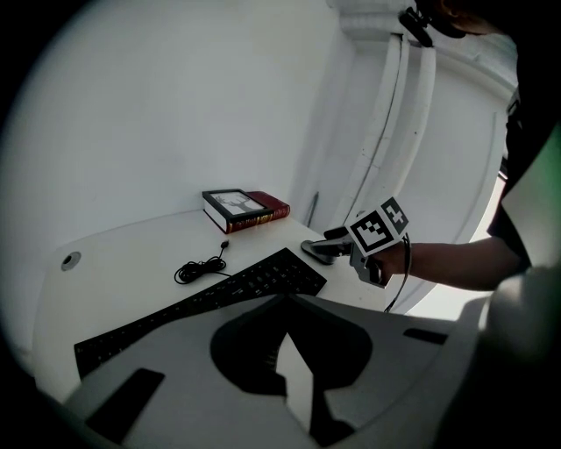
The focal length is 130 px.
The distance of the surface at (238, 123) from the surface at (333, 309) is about 50.6 cm.
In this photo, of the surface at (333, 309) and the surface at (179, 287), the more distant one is the surface at (179, 287).
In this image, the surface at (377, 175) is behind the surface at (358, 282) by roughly 25.4 cm.
